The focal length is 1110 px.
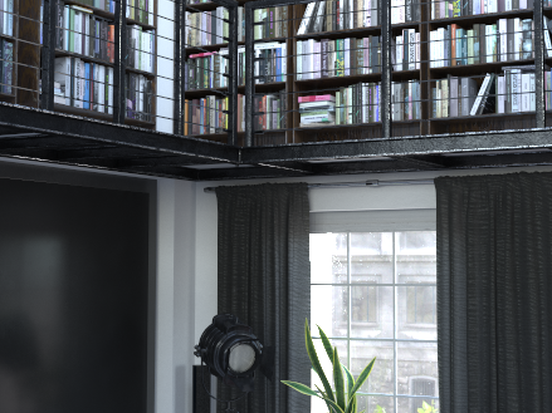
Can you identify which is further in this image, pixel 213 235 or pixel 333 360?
pixel 213 235

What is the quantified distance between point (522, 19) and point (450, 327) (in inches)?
72.5

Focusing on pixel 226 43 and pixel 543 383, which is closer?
pixel 543 383

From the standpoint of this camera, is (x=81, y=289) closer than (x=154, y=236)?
Yes

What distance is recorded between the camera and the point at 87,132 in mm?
5154

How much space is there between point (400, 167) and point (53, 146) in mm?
2215

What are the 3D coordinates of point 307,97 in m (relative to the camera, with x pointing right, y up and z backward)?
(0.20, 0.68, -6.85)

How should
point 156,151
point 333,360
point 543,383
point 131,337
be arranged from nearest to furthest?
1. point 156,151
2. point 543,383
3. point 333,360
4. point 131,337

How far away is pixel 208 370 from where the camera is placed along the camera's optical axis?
6644mm

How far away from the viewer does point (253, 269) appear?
720 cm

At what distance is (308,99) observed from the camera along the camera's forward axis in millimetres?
6848

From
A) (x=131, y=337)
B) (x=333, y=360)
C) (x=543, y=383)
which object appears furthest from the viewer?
(x=131, y=337)

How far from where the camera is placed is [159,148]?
5587mm

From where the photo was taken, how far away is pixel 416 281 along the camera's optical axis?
22.6 ft

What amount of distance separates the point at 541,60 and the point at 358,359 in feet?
8.06

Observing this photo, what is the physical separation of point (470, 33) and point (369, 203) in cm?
125

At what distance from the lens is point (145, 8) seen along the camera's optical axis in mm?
6632

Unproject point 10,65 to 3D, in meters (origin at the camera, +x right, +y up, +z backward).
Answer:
(-1.34, 0.71, -5.65)

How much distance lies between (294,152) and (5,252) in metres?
1.67

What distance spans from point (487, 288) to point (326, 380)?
117 cm

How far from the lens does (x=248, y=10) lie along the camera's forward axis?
6.32 metres

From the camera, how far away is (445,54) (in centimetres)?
642

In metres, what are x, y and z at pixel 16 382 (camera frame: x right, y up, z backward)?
(-1.42, -0.96, -6.21)
